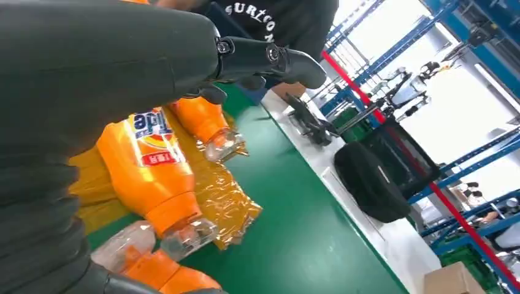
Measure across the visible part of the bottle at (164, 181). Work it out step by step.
Real size ~ 7.1 cm
Opposite edges: (122, 202), (190, 170)
Size in pixels = sqrt((190 - 122)**2 + (202 - 170)**2) = 75 px
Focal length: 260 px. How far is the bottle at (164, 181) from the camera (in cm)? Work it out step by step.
Depth = focal length * real size / size in pixels = 260 * 7.1 / 75 = 24.6 cm
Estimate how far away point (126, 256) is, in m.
0.22
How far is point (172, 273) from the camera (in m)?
0.22
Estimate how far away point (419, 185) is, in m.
1.43
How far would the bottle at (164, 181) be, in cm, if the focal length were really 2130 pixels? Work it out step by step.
Depth = focal length * real size / size in pixels = 2130 * 7.1 / 75 = 201.6 cm
